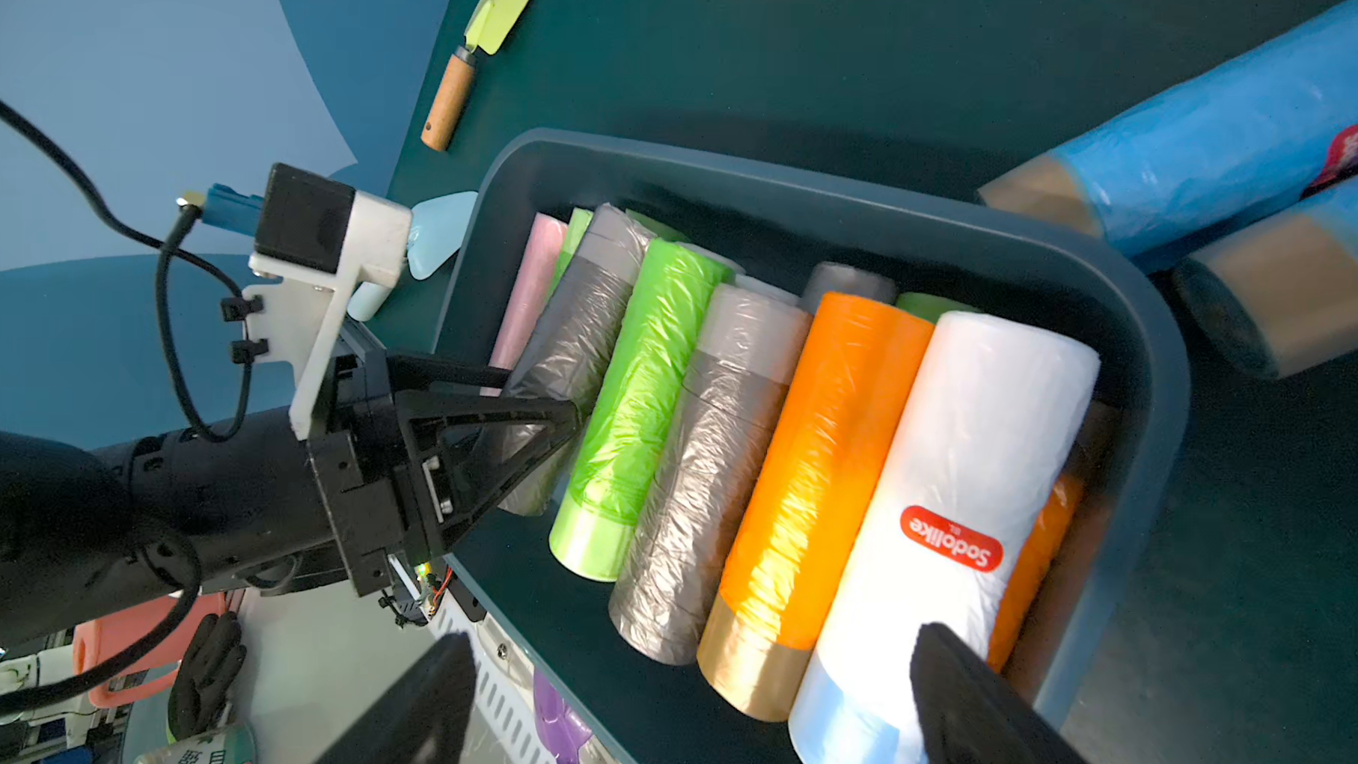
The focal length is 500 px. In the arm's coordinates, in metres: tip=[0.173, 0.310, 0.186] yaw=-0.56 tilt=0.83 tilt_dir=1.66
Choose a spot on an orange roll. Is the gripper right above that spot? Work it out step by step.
Orange roll: at (823, 454)
Where the gripper would land: (837, 585)
Offset right in the image ≈ -0.003 m
Offset up in the image ≈ 0.042 m
Image right, in the arm's axes = (cos(yaw), sin(yaw)) = (cos(-0.56), sin(-0.56)) = (0.847, -0.531)
Image up, in the arm's axes = (-sin(yaw), cos(yaw)) = (0.531, 0.847)
Move = offset right · image right + offset up · image up = -0.003 · (0.847, -0.531) + 0.042 · (0.531, 0.847) = (0.020, 0.037) m
New position = tip + move = (0.173, 0.310) + (0.020, 0.037) = (0.193, 0.347) m
Length of the move = √(0.020² + 0.037²) = 0.042 m
Lined up (within 0.02 m)? 0.042 ≥ 0.02, so no
